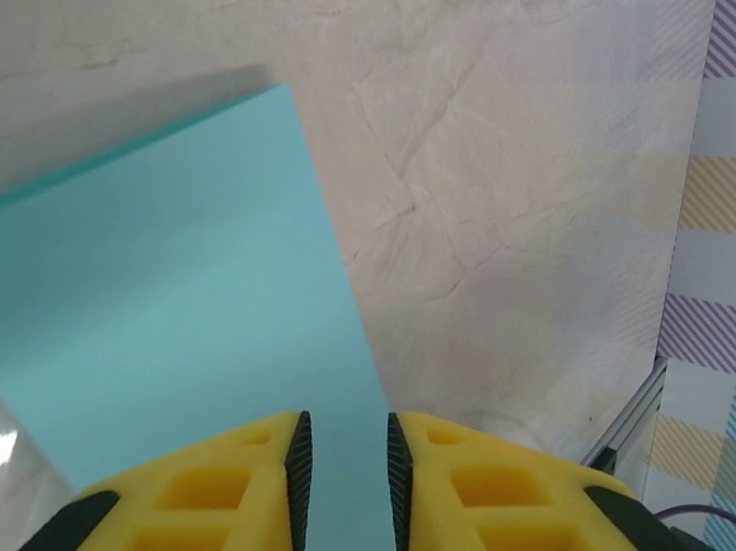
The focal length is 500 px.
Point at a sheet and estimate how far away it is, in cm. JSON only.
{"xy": [176, 298], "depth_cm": 12.3}
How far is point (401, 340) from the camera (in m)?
0.214
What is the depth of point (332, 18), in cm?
15.5
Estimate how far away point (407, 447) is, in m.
0.074
